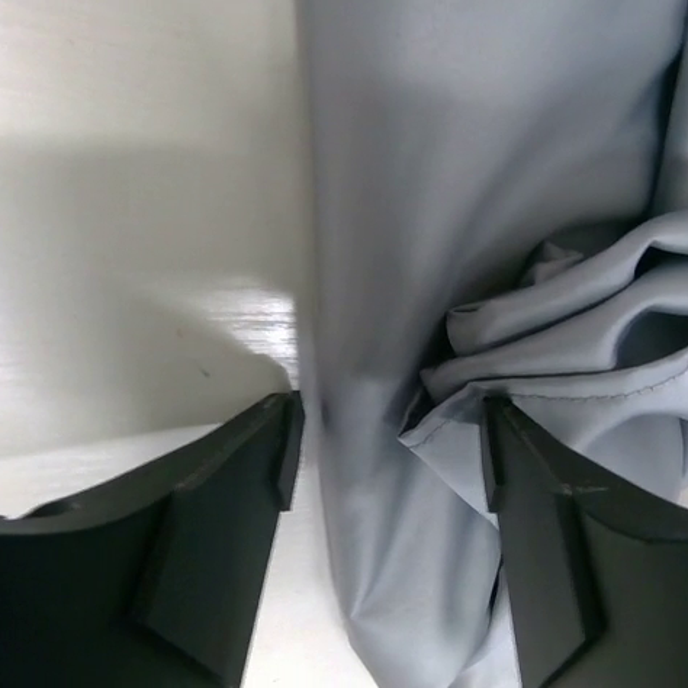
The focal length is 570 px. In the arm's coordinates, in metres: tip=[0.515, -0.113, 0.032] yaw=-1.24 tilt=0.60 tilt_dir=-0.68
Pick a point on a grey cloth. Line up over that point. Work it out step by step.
Grey cloth: at (668, 142)
Spot straight below the gripper: (378, 399)
Offset right in the picture: about 0.091 m
Offset up in the picture: about 0.056 m
Picture right, in the arm's axes = (cos(yaw), sin(yaw)) = (cos(-1.24), sin(-1.24)) = (0.325, -0.946)
Picture up, in the arm's axes = (-sin(yaw), cos(yaw)) = (0.946, 0.325)
Move = offset right * picture right + offset up * picture up = 0.091 * (0.325, -0.946) + 0.056 * (0.946, 0.325) = (0.083, -0.068) m
Goal = tip + move = (0.515, -0.113) + (0.083, -0.068) = (0.598, -0.181) m
Length of the move = sqrt(0.083^2 + (-0.068)^2) = 0.107 m
Lined up already (within 0.02 m)? 0.107 >= 0.02, so no
